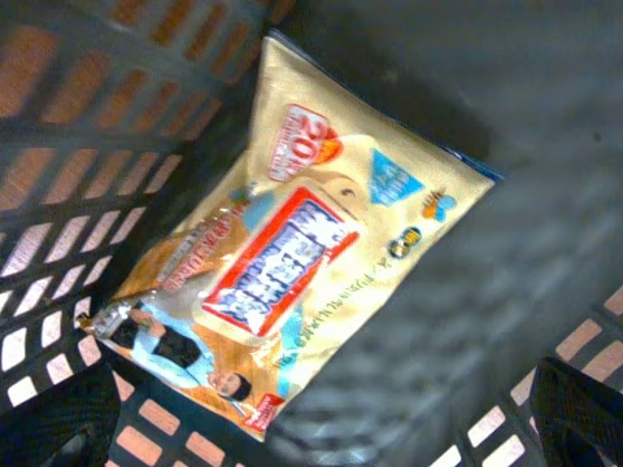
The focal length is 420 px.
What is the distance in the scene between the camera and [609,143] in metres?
0.223

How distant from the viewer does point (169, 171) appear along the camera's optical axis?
228 mm

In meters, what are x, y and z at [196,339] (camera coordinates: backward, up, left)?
(-0.229, -0.057, 0.062)

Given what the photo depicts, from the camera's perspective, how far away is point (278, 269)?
22.6 cm

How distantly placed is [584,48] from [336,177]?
0.486ft

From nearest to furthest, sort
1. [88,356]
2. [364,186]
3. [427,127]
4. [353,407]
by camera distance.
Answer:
[364,186] < [427,127] < [88,356] < [353,407]

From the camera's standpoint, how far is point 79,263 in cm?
21.5

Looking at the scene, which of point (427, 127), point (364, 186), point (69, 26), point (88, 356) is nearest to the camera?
point (69, 26)

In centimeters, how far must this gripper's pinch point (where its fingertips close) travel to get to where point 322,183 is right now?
12.8

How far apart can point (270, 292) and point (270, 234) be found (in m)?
0.035

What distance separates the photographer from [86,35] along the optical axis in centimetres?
12.2

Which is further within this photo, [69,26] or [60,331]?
[60,331]

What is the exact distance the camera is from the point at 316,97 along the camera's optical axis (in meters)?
0.194

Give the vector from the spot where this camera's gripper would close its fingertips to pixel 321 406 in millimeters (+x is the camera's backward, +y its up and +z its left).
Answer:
(-179, -79, -4)

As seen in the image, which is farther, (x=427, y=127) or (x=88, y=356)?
(x=88, y=356)

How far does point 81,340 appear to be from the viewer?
9.78 inches

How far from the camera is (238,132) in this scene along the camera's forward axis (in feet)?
0.753

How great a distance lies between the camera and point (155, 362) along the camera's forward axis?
0.766ft

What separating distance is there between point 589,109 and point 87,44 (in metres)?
0.236

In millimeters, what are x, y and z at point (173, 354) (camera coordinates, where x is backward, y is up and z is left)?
(-231, -66, 75)

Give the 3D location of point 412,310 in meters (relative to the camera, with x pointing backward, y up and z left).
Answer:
(-0.254, -0.047, -0.061)

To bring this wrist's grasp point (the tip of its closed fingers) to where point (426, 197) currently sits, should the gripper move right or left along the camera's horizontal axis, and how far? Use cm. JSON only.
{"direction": "right", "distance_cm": 5.5}

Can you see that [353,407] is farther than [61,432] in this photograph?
Yes

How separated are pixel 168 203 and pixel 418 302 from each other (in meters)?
0.159

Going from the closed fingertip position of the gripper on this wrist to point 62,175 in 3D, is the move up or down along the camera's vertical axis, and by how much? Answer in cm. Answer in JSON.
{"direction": "up", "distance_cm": 5.5}

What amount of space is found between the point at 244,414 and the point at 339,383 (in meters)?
0.061

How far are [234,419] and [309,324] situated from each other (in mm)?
76
